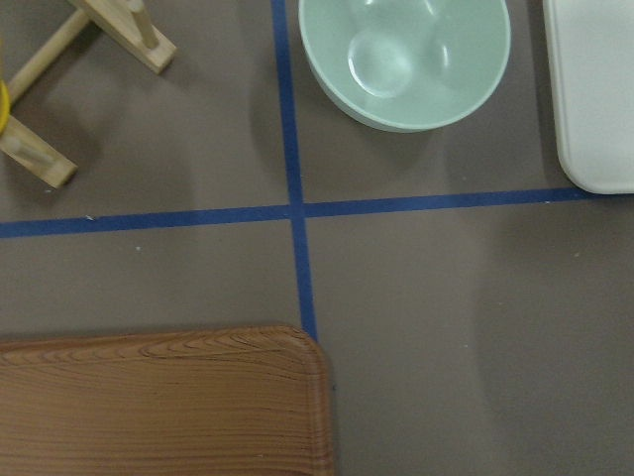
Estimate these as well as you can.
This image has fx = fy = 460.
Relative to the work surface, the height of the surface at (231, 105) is 0 mm.
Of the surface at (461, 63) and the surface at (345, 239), the surface at (345, 239) is lower.
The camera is 317 mm above the work surface.
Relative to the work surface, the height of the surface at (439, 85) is 27 mm.
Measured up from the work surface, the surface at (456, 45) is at 34 mm.
